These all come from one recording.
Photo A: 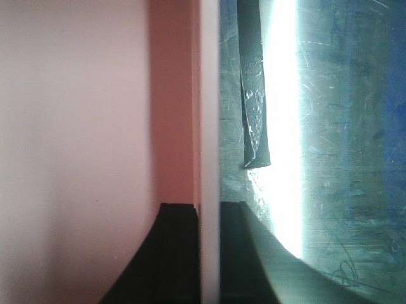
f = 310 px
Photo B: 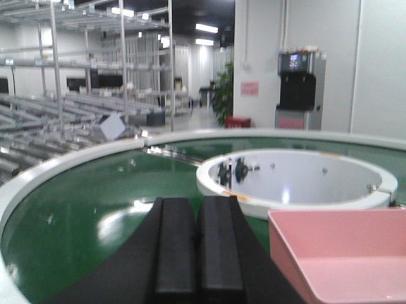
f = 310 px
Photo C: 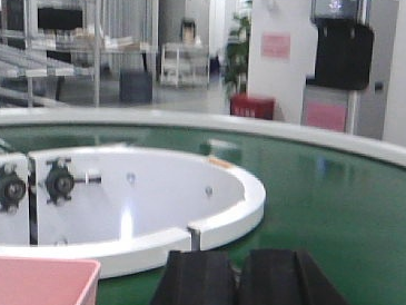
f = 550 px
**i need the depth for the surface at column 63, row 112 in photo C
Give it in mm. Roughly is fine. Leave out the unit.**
1694

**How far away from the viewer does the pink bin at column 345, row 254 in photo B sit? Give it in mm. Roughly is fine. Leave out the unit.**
582

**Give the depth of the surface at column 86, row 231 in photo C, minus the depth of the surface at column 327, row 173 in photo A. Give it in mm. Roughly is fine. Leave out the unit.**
1031

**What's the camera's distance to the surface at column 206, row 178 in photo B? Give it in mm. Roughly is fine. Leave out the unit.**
916

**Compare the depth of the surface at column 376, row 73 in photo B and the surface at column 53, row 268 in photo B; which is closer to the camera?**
surface at column 53, row 268 in photo B

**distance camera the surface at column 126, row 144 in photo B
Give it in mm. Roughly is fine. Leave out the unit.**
1405

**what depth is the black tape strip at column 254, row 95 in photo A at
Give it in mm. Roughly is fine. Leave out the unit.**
219

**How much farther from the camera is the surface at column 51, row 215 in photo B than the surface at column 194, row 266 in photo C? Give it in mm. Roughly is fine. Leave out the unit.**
641

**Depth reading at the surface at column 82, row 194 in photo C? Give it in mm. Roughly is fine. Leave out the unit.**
1226

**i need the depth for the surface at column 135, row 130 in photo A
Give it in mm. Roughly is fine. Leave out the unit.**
183

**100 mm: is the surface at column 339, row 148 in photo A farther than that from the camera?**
yes

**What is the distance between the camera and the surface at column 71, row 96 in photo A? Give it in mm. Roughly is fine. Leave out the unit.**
178

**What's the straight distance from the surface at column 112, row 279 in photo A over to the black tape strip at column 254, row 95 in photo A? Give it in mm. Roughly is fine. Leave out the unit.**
151

